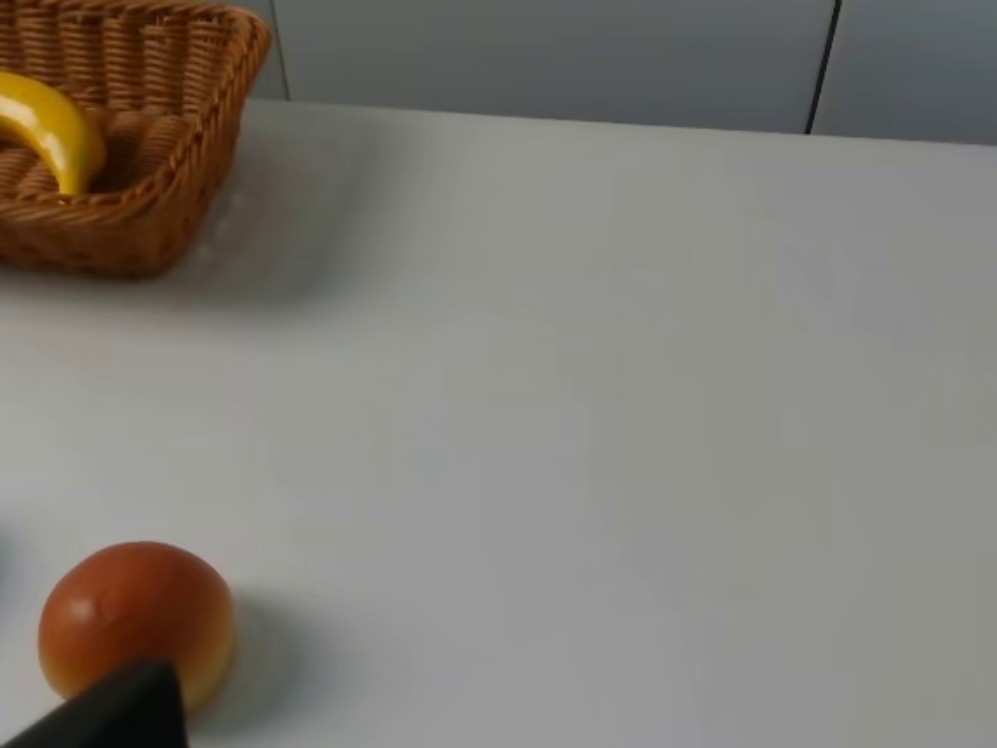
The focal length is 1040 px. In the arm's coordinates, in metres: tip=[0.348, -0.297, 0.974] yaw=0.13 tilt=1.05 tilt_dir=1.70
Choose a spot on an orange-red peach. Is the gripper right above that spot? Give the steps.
Orange-red peach: pixel (136, 621)
Spot straight below the gripper: below the image
Error right in the image ≈ -0.148 m
Error up in the image ≈ 0.120 m
Image right, in the arm's axes = (cos(yaw), sin(yaw)) = (cos(0.13), sin(0.13)) = (0.992, 0.130)
Image up, in the arm's axes = (-sin(yaw), cos(yaw)) = (-0.130, 0.992)
Move = error right × image right + error up × image up = -0.148 × (0.992, 0.130) + 0.120 × (-0.130, 0.992) = (-0.162, 0.100) m
New position = tip + move = (0.348, -0.297) + (-0.162, 0.100) = (0.186, -0.197) m
Distance to move = √((-0.162)² + 0.100²) = 0.190 m
Lined up (within 0.02 m)? 0.190 ≥ 0.02, so no
